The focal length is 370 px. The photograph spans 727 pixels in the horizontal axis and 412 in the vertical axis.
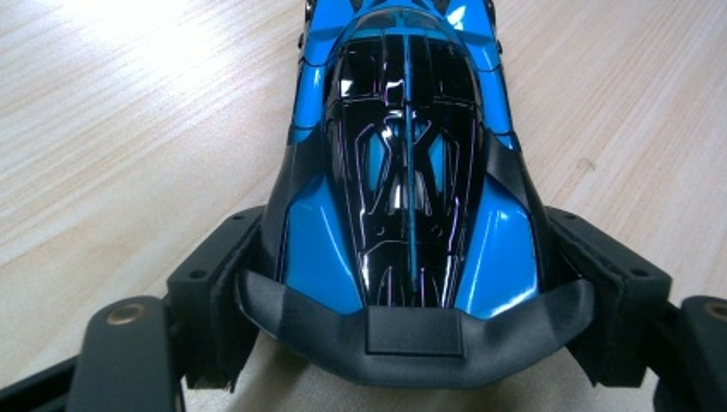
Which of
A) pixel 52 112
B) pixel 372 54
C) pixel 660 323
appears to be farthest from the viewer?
pixel 52 112

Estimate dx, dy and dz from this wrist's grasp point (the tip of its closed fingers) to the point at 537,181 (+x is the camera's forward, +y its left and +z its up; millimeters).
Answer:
(9, -48, 16)

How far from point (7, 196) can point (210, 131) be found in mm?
65

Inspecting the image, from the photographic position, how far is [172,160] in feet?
0.412

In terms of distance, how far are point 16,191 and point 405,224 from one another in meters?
0.127

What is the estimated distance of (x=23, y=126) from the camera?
13.3 centimetres

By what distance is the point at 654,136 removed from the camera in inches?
5.22

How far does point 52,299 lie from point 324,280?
8.3 cm

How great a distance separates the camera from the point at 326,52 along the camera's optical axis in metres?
0.116

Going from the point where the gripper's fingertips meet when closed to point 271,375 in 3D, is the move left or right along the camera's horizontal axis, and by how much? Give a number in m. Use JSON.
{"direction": "left", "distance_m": 0.033}

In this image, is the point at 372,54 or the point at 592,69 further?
the point at 592,69

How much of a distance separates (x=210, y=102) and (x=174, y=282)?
3.83 inches

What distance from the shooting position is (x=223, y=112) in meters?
0.137

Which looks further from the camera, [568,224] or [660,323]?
[568,224]

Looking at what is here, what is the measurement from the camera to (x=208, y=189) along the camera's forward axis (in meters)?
0.120

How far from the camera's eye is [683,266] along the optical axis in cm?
10.8

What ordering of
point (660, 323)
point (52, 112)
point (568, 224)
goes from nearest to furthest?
point (660, 323) < point (568, 224) < point (52, 112)

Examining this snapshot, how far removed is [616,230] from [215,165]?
0.130 meters

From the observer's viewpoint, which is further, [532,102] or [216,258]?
[532,102]

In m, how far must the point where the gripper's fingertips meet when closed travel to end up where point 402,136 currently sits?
0.034

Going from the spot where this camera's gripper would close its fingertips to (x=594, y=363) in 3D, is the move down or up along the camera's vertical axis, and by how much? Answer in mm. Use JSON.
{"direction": "down", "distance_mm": 21}

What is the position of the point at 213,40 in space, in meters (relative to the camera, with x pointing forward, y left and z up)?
(0.157, 0.064, 0.070)

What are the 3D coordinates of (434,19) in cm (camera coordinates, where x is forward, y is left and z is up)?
(10.8, -2.1, 5.4)

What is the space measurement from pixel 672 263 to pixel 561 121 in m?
0.058

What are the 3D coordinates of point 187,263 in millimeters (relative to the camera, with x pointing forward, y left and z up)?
(66, 31, -10)

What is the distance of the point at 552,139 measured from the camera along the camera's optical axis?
131 millimetres

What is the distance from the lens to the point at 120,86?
0.143 meters
